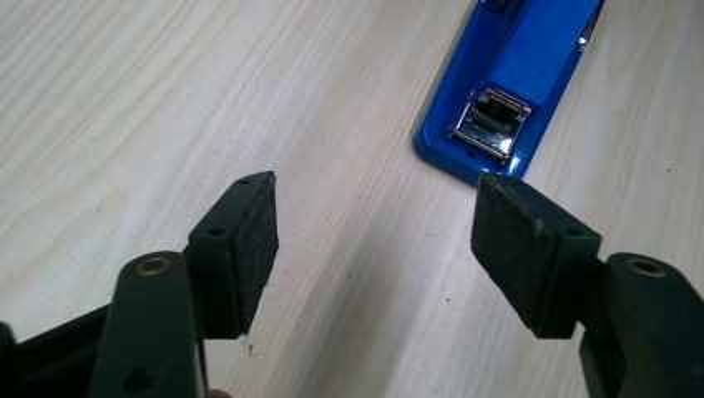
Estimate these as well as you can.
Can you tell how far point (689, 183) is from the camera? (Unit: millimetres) 169 millimetres
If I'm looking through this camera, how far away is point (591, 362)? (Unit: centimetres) 6.7 centimetres
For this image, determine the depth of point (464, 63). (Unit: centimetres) 16.7 centimetres
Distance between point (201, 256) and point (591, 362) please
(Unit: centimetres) 7.8 centimetres
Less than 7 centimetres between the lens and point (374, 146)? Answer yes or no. no
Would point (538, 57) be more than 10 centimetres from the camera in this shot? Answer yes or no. yes
